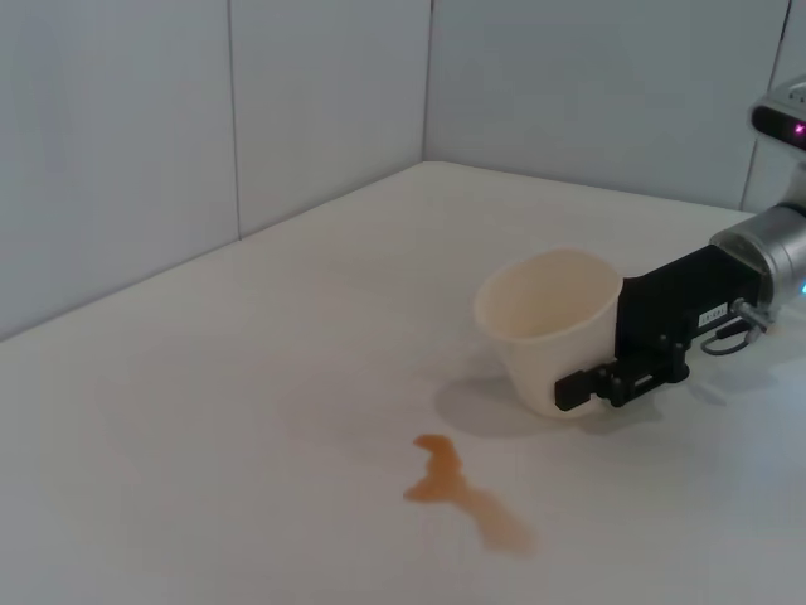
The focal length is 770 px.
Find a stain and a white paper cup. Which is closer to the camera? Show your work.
Stain: pixel (505, 532), depth: about 36.1 cm
White paper cup: pixel (547, 309), depth: about 46.7 cm
Depths: 36.1 < 46.7
Closer: stain
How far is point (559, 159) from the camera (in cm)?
90.5
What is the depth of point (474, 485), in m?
0.392
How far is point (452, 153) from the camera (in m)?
0.960
